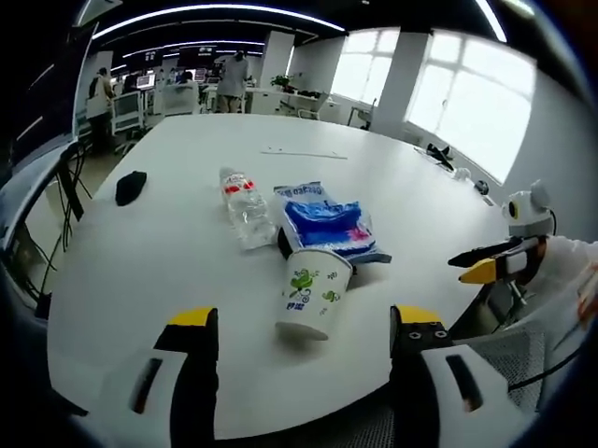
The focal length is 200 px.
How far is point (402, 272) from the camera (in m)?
0.294
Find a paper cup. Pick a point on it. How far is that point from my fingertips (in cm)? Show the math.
Where the fingertips would meet: at (301, 298), depth ≈ 12.4 cm
Paper cup: at (319, 274), depth ≈ 18.4 cm
Ahead = object depth - fingertip depth = 18.4 - 12.4 = 6.0 cm
Right of the fingertips ≈ 1.6 cm
Down from the fingertips ≈ -0.1 cm
Total distance = √(ahead² + right² + down²) = √(6.0² + 1.6² + (-0.1)²) = 6.2 cm
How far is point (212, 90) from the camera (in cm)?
227.9
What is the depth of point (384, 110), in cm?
270.4
